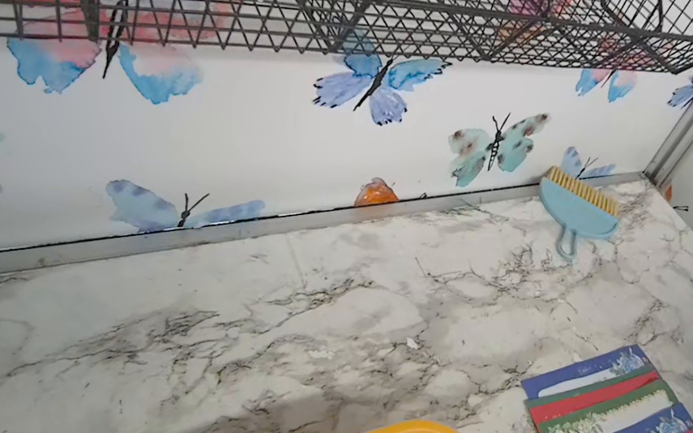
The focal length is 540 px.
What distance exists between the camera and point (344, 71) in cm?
47.2

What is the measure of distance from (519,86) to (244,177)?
1.004 feet

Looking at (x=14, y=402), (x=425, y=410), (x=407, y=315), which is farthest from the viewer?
(x=407, y=315)

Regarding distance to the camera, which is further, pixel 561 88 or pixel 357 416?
pixel 561 88

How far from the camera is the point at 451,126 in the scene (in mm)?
577

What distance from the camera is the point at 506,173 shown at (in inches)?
27.02

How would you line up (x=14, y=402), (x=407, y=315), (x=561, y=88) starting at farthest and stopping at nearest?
(x=561, y=88), (x=407, y=315), (x=14, y=402)

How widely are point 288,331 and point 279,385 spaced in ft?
0.154

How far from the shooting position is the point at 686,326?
1.995 feet

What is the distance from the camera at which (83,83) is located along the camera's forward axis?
0.404 meters

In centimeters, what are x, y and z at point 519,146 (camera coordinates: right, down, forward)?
(22.0, -8.3, 65.6)

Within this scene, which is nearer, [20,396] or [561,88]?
[20,396]

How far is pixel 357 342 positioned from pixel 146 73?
10.51 inches

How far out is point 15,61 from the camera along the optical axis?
1.251 feet

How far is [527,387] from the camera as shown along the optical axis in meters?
0.509

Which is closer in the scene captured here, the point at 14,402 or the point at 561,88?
the point at 14,402

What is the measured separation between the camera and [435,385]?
494 millimetres

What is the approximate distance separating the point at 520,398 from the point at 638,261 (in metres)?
0.293

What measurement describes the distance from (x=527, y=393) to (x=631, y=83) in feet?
1.361

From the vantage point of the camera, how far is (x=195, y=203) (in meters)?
0.519

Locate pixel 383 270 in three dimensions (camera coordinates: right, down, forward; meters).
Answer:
(0.043, 0.050, 0.567)

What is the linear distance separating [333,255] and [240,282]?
0.092 m

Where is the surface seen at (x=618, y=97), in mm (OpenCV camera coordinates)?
(370, -150, 673)
